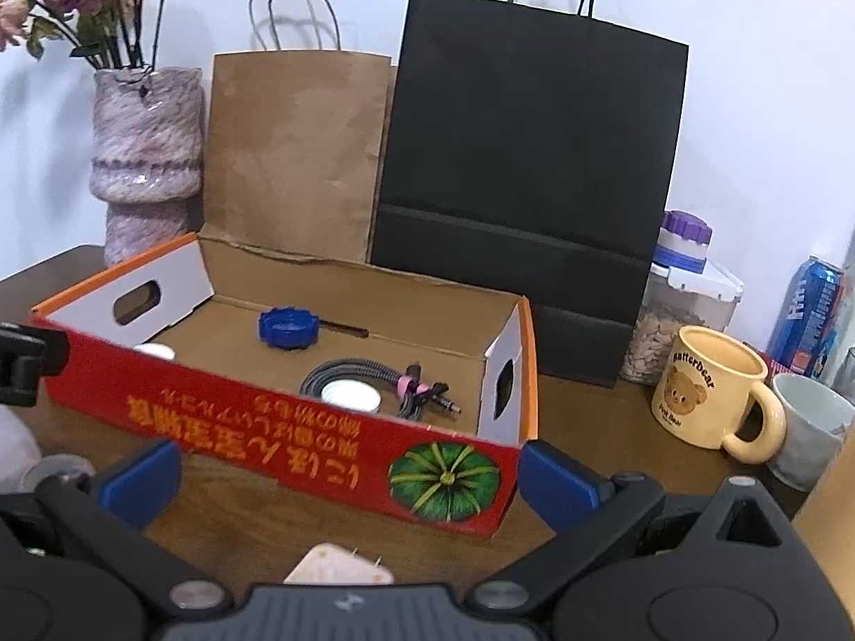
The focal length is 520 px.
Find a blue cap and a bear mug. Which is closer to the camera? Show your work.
Blue cap: pixel (289, 328), depth ≈ 44.6 cm
Bear mug: pixel (713, 390), depth ≈ 34.7 cm
Comparison: 34.7 < 44.6
Closer to the camera: bear mug
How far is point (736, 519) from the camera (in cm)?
7.0
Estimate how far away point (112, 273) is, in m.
0.39
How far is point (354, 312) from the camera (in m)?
0.49
